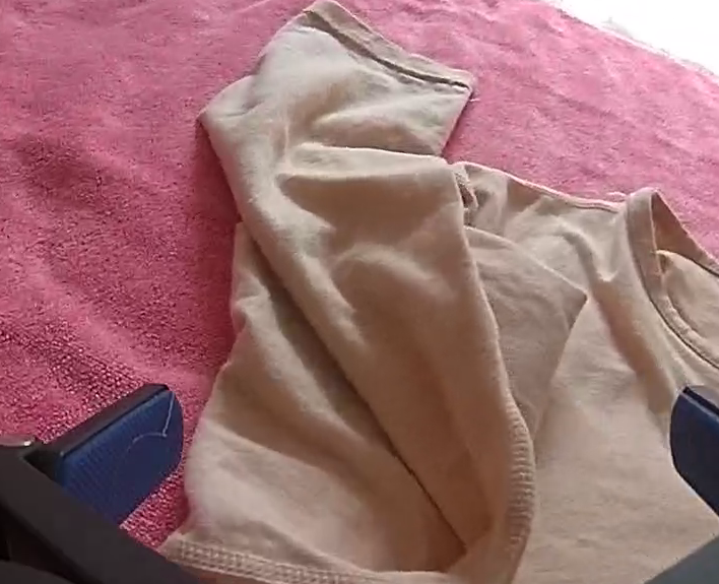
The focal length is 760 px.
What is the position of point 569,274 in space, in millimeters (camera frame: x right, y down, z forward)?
(74, -6, 261)

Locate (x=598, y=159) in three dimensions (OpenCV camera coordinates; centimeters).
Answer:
(11.1, -6.1, 33.8)

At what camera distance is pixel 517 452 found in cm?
18.8

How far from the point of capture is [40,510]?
0.264 feet

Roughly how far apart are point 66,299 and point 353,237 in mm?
85

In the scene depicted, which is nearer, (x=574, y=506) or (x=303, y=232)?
(x=574, y=506)

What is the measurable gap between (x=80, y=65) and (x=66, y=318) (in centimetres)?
13.9

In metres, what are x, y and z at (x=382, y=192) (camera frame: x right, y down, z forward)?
(0.007, -0.029, 0.224)

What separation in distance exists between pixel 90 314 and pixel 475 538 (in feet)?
0.388

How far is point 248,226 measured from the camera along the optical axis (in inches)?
8.71

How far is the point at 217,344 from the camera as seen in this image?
0.681 feet

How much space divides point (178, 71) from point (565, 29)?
10.46 inches

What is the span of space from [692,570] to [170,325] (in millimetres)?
166

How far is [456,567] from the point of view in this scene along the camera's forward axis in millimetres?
171

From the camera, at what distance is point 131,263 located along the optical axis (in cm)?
21.9

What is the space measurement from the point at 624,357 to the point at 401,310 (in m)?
0.086

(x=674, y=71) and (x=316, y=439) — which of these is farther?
(x=674, y=71)

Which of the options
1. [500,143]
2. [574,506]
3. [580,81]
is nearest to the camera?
[574,506]

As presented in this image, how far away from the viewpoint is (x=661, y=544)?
0.185 metres

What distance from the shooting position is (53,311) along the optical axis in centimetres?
19.7

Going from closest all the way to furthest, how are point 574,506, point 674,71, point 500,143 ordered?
point 574,506 → point 500,143 → point 674,71

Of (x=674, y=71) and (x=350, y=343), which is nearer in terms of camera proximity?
(x=350, y=343)

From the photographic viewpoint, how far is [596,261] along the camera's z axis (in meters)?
0.267
